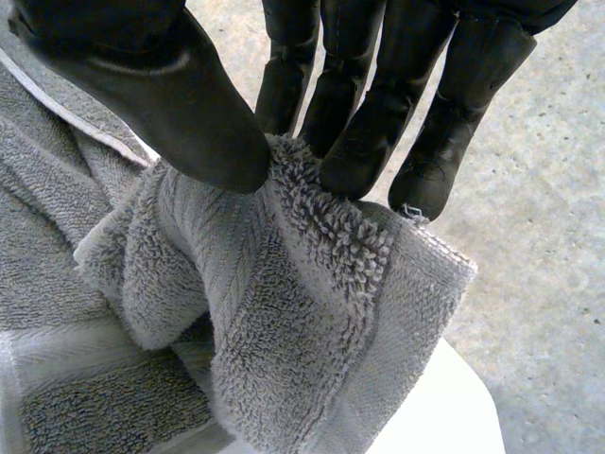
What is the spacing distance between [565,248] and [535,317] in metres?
0.126

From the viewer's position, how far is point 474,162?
62.0 cm

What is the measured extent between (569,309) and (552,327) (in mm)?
40

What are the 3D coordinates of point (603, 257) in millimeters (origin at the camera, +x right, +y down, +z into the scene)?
(474, 53, 574)

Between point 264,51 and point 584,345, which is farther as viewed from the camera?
point 264,51

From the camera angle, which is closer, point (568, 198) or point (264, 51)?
point (568, 198)

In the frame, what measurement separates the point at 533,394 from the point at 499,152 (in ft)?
1.388

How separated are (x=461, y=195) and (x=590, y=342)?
31.3 centimetres

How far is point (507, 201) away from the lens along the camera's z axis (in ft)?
2.005

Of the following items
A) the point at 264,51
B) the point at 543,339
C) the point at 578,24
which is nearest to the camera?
the point at 578,24

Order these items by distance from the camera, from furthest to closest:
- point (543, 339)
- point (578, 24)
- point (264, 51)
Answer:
point (264, 51) > point (543, 339) > point (578, 24)

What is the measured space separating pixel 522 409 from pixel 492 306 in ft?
0.631

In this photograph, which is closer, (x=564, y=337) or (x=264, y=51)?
(x=564, y=337)

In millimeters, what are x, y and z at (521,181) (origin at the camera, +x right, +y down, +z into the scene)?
(360, -69, 599)

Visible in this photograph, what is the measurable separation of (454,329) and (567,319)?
0.580 feet

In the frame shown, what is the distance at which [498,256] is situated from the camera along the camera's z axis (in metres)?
0.628

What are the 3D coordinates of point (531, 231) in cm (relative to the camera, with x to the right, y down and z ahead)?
(38.1, 1.2, 60.5)

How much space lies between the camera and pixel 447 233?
653 millimetres

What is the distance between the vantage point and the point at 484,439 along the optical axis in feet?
1.629

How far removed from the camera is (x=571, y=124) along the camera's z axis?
0.564 m

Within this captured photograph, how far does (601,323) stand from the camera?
23.17 inches

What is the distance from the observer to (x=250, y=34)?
72.8 centimetres

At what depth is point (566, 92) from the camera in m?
0.560
